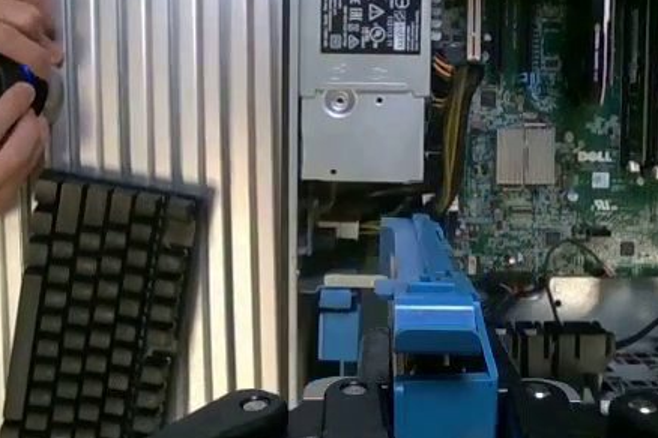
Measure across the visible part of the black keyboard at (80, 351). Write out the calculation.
Physical size: about 11.9 cm
Edge pixels: (14, 342), (173, 366)
Size in the image = sqrt((173 - 14)^2 + (366 - 342)^2) = 161 px
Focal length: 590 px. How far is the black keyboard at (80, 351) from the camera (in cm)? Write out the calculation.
Depth = focal length * physical size / size in the image = 590 * 11.9 / 161 = 43.6 cm
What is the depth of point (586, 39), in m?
0.39
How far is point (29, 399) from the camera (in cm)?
44.3
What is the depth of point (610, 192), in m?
0.45
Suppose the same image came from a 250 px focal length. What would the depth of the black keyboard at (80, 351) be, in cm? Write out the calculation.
Depth = focal length * physical size / size in the image = 250 * 11.9 / 161 = 18.5 cm
